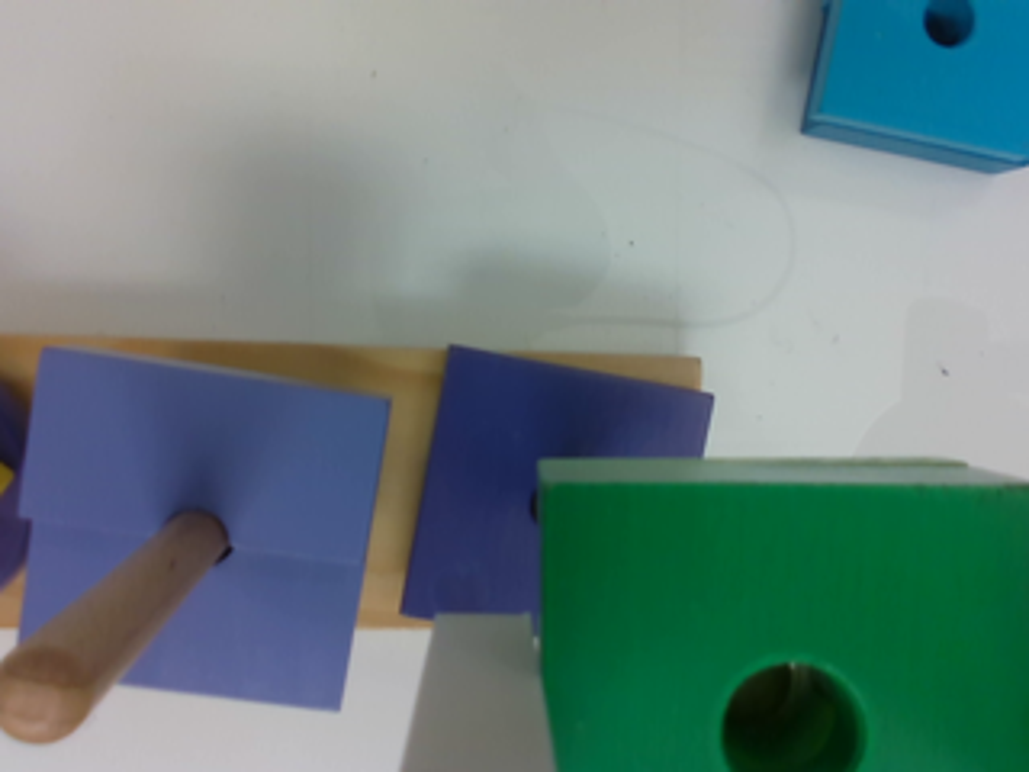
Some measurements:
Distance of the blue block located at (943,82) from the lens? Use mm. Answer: 303 mm
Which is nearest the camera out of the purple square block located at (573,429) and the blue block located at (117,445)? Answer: the blue block
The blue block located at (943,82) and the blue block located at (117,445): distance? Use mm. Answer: 256 mm
